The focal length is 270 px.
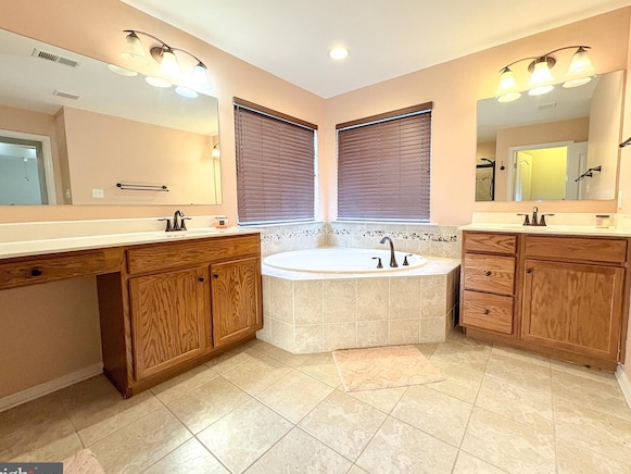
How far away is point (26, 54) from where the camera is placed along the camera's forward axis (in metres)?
1.48

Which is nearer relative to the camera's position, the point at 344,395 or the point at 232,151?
the point at 344,395

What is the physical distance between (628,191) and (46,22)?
11.6 ft

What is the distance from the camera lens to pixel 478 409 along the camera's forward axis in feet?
4.53

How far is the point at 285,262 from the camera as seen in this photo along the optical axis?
97.9 inches

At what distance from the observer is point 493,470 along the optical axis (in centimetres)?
107

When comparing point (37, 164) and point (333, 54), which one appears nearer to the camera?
point (37, 164)

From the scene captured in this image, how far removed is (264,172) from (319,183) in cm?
82

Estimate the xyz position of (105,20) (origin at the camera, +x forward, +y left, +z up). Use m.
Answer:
(1.69, 1.29, 1.34)

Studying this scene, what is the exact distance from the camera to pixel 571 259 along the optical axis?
5.44 ft

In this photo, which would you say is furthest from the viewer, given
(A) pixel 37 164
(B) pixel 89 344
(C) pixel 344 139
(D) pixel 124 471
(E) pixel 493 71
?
(C) pixel 344 139

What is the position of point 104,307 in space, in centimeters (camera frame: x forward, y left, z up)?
(168, 125, -41)

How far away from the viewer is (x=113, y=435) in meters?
1.33

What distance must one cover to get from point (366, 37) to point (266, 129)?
120cm

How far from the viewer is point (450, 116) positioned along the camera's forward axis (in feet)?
7.96

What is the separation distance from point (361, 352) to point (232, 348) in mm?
952

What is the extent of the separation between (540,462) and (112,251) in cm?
214

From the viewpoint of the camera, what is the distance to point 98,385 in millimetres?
1717

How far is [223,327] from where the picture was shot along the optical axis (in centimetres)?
191

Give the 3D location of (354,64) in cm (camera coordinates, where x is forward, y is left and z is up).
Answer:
(246, -37, 160)

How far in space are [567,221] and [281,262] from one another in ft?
7.57

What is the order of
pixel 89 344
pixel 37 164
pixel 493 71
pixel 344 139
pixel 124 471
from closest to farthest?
1. pixel 124 471
2. pixel 37 164
3. pixel 89 344
4. pixel 493 71
5. pixel 344 139

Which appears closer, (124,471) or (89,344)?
(124,471)
